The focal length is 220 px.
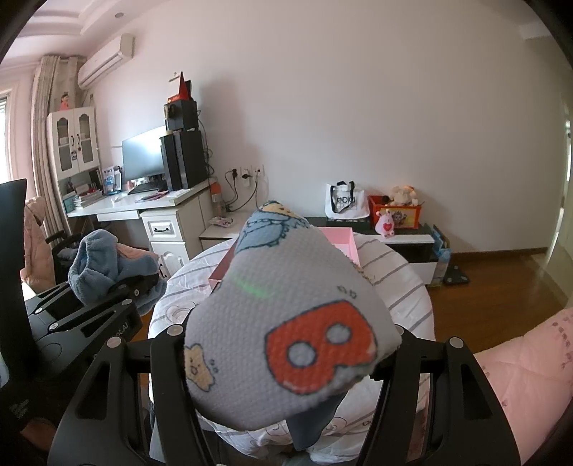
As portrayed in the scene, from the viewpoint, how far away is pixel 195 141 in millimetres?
1363

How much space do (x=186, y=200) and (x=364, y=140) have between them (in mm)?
1243

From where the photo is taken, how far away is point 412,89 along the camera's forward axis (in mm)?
1138

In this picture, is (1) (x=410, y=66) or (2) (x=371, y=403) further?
(1) (x=410, y=66)

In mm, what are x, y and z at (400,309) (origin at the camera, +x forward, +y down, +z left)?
(343, 140, -210)

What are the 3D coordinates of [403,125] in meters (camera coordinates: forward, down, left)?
(1.268, -0.749, -0.838)

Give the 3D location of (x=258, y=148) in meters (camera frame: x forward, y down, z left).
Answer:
(1.496, -0.588, 0.184)

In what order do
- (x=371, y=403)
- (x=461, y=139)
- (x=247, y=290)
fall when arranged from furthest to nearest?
(x=461, y=139) > (x=371, y=403) > (x=247, y=290)

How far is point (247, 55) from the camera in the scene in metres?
1.21

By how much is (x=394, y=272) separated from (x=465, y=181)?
5.208ft

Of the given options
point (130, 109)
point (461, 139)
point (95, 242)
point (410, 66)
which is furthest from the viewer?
point (130, 109)

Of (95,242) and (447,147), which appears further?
(447,147)

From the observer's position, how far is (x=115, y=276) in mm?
115

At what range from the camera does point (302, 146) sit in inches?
57.04

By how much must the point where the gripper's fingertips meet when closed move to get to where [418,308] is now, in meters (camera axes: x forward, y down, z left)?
(0.206, 0.106, -0.247)

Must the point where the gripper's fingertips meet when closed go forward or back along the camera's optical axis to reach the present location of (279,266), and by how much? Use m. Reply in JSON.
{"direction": "back", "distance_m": 0.061}

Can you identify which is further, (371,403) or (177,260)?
(177,260)

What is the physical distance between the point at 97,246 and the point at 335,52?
1678 mm

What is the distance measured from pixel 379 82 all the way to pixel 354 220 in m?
1.01

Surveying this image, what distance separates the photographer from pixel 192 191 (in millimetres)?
1321

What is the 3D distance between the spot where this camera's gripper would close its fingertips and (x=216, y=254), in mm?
476

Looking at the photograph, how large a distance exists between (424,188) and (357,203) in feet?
1.98

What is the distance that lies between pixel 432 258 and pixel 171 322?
1.47 meters

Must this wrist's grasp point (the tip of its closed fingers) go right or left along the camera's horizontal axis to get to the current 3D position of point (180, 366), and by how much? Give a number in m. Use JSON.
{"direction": "left", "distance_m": 0.036}

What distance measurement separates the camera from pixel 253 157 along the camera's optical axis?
60.08 inches

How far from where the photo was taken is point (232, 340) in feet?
0.18

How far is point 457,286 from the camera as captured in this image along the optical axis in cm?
129.3
